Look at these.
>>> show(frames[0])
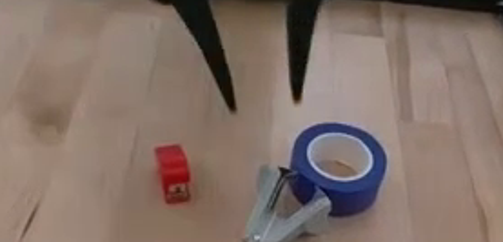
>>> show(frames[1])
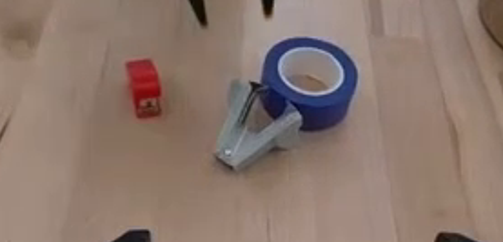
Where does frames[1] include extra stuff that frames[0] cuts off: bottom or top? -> Bottom.
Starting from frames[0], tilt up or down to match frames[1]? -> Down.
